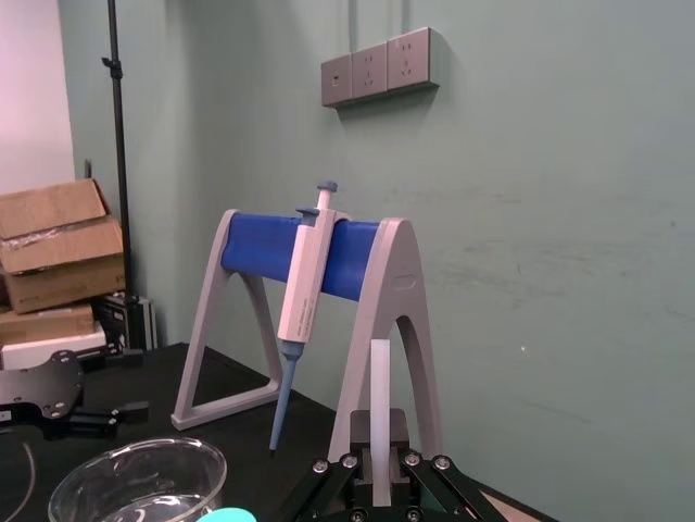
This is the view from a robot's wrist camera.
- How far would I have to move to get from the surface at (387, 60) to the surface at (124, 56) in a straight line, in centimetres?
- Straight-line distance, the surface at (387, 60) to the surface at (124, 56): 138.3 centimetres.
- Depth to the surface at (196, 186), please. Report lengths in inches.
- From the viewpoint of this photo, the surface at (196, 186) is 53.8 inches away.
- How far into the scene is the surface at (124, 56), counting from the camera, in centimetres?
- In camera coordinates, the surface at (124, 56) has a depth of 165.1 centimetres.
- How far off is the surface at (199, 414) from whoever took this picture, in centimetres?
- The surface at (199, 414) lies at roughly 54.4 centimetres from the camera.
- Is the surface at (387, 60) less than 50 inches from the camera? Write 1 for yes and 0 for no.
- 1
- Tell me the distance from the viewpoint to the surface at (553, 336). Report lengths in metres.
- The camera is separated from the surface at (553, 336) by 0.647 metres.
